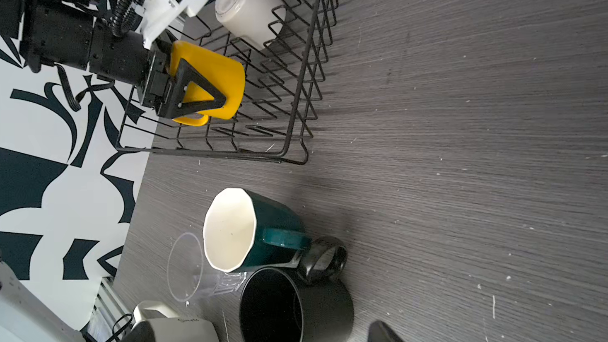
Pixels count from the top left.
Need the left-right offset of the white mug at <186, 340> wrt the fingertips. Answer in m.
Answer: left by 0.106m
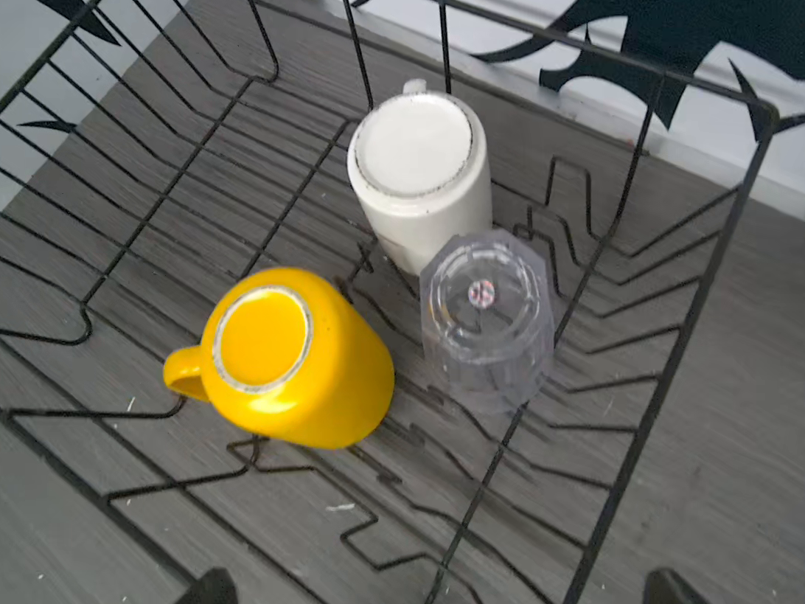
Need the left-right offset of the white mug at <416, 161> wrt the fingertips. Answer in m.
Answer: left by 0.019m
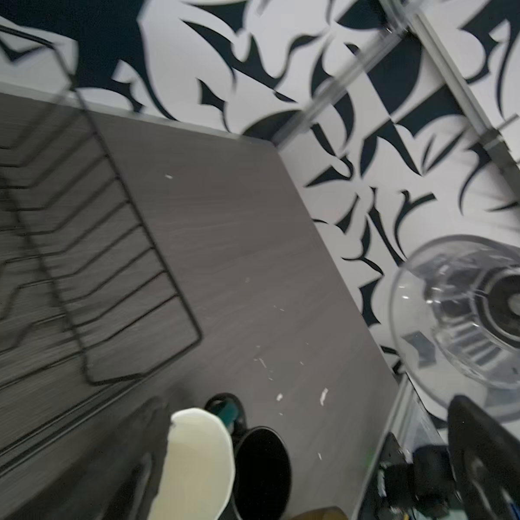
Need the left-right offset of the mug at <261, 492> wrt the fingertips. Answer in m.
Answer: left by 0.044m
